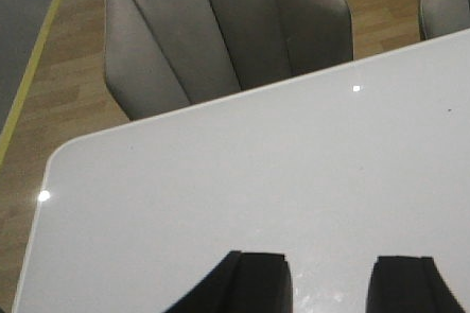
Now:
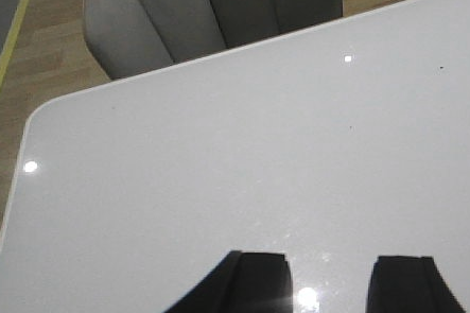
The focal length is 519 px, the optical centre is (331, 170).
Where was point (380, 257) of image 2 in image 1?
on the gripper
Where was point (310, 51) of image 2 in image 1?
[321, 92]
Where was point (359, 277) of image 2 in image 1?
hidden
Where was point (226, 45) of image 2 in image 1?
[240, 85]
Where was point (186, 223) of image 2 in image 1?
[201, 262]
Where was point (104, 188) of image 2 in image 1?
[122, 226]
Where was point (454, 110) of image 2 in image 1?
[462, 151]
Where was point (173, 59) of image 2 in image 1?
[188, 98]
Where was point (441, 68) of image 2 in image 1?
[449, 109]
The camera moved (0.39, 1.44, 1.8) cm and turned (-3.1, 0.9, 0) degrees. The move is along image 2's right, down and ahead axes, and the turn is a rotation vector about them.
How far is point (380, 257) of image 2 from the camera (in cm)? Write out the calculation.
Same point in image 1: it moves with the camera, so can't triangulate
Depth ≈ 11.6 cm
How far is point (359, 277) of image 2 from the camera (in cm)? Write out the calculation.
Same point in image 1: hidden, so can't triangulate
Depth ≈ 55.3 cm
